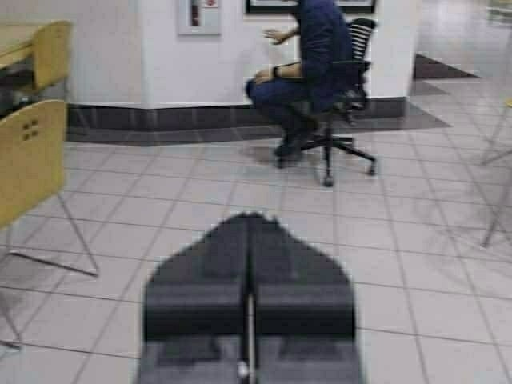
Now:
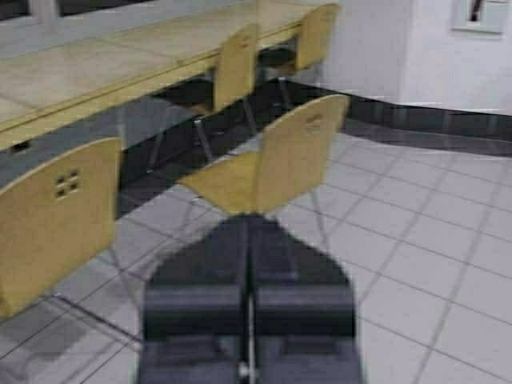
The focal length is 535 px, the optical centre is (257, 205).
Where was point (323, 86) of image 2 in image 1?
[74, 101]
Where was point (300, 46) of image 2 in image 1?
[37, 64]
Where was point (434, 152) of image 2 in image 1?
[187, 146]
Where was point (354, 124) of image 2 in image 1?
[111, 133]
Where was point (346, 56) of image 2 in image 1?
[88, 69]
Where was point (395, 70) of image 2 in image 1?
[138, 77]
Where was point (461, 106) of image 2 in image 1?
[203, 102]
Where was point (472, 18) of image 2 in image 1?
[193, 24]
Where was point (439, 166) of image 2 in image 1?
[193, 157]
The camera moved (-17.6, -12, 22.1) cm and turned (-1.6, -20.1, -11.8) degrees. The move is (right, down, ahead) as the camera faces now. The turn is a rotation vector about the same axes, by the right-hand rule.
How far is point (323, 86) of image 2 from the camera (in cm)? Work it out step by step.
In image 1: (74, 101)
Lens distortion: small
Without the rotation = (74, 101) rotated by (1.6, 20.1, 11.8) degrees = (292, 76)
Parallax in x = 292 - 323 = -31 px
Pixels from centre = 292 - 257 = 35 px
Depth = (focal length * move right - pixels from centre * move ahead) / parallax = (535 * (-17.6) - 35 * 22.1) / (-31) = (-9416 - 773.5) / (-31) = -10189.5 / (-31) = 328.7 cm
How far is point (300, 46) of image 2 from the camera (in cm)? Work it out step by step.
In image 1: (37, 64)
Lens distortion: small
Without the rotation = (37, 64) rotated by (1.6, 20.1, 11.8) degrees = (266, 37)
Parallax in x = 266 - 300 = -34 px
Pixels from centre = 266 - 257 = 9 px
Depth = (focal length * move right - pixels from centre * move ahead) / parallax = (535 * (-17.6) - 9 * 22.1) / (-34) = (-9416 - 198.9) / (-34) = -9614.9 / (-34) = 282.8 cm
